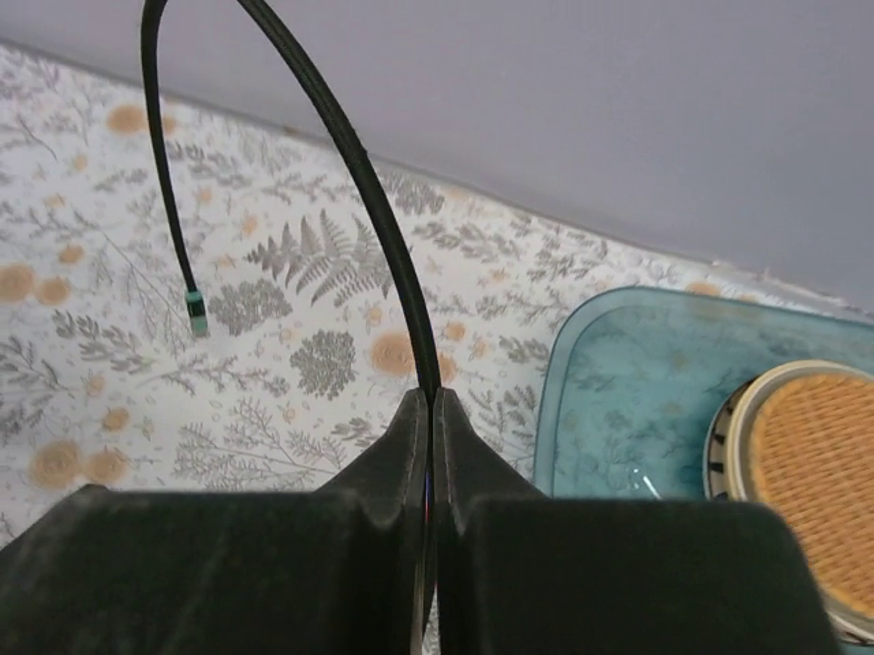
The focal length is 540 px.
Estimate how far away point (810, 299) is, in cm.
50.5
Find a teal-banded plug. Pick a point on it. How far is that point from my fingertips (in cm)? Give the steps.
Where the fingertips would meet: pixel (432, 402), depth ≈ 14.9 cm
Teal-banded plug: pixel (195, 303), depth ≈ 46.8 cm
Ahead = object depth - fingertip depth = 46.8 - 14.9 = 31.9 cm
Right of the fingertips ≈ -21.0 cm
Down from the fingertips ≈ -4.5 cm
Total distance = √(ahead² + right² + down²) = √(31.9² + (-21.0)² + (-4.5)²) = 38.5 cm
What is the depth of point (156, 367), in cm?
46.1
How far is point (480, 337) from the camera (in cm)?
47.8
